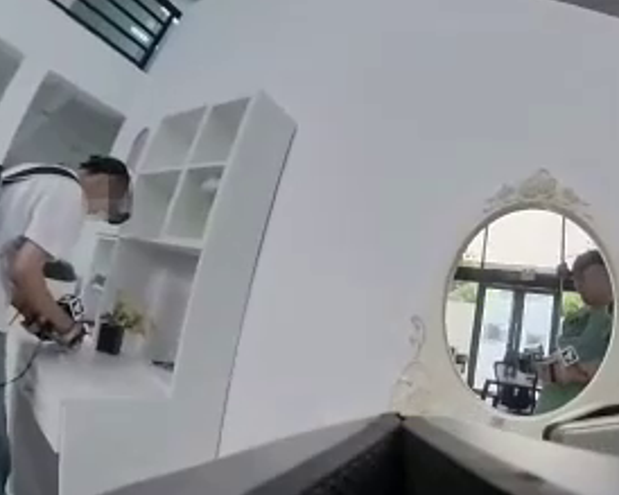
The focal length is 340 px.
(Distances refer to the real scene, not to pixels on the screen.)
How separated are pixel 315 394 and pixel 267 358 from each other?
242mm

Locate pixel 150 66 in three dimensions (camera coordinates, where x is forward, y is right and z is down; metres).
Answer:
(3.069, -1.591, -1.713)

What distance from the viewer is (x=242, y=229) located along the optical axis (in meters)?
1.317

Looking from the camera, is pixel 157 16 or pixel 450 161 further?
pixel 157 16

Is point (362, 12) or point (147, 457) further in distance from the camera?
point (362, 12)

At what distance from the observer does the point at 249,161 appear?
4.328 ft

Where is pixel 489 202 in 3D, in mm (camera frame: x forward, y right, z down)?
(889, 514, -135)

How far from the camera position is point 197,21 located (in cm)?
278.6

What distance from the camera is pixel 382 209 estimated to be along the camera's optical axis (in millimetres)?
1107

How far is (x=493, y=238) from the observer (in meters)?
0.878

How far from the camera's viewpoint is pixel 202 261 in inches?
46.69

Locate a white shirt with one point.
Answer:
[41, 218]

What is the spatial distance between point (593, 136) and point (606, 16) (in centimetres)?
60.2

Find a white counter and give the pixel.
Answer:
[114,417]

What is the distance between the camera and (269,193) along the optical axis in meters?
1.420

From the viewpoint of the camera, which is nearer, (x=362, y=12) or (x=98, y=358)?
(x=98, y=358)

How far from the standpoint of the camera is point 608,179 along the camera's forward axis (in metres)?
0.709

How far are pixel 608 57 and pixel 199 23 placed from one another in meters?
3.062

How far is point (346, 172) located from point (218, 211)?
48.3cm
